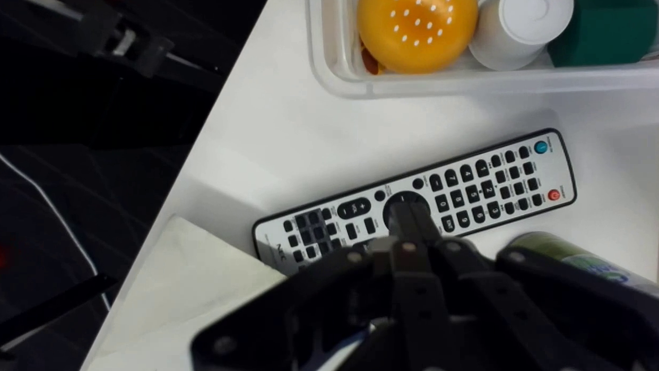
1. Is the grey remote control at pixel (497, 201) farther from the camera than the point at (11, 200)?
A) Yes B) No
B)
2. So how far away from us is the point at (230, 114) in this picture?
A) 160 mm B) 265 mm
B)
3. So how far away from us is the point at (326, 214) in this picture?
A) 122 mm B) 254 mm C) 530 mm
B)
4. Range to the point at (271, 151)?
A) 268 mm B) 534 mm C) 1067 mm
A)
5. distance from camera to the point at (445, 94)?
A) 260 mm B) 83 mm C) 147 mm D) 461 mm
A)
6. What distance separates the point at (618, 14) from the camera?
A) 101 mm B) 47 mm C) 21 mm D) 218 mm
D)
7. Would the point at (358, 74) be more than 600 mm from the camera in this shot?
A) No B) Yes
A)
